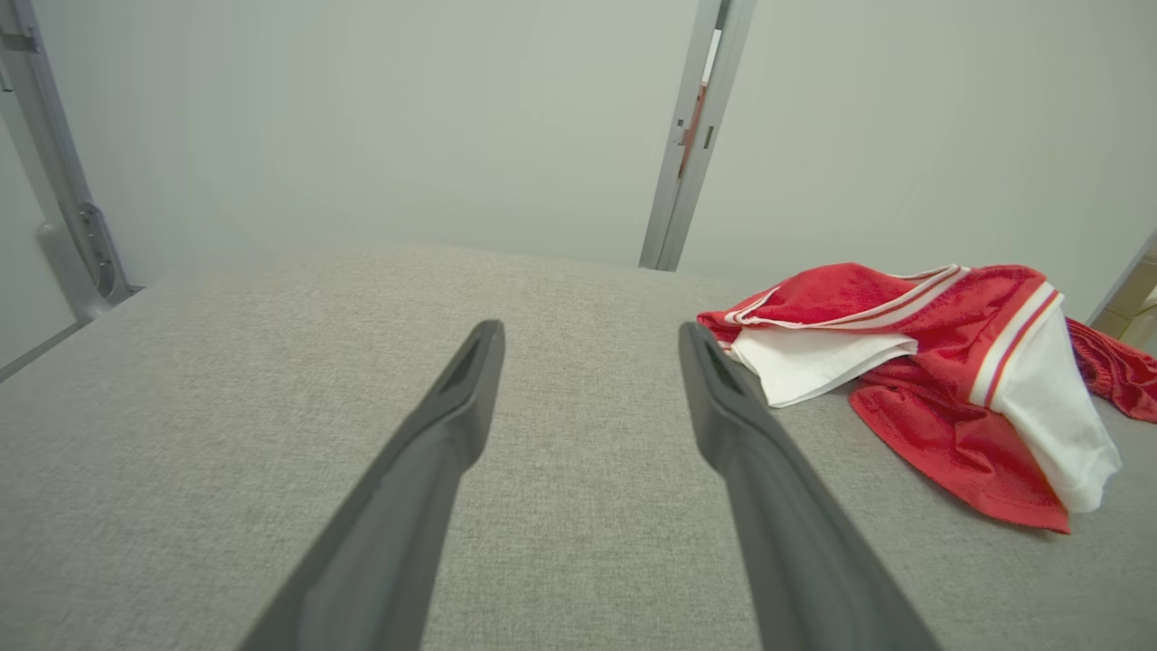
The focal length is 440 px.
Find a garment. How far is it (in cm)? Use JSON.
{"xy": [973, 403], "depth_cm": 26.2}
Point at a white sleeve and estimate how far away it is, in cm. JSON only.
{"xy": [1042, 400], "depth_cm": 25.4}
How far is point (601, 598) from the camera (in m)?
0.191
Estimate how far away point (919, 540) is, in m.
0.234
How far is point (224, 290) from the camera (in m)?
0.349
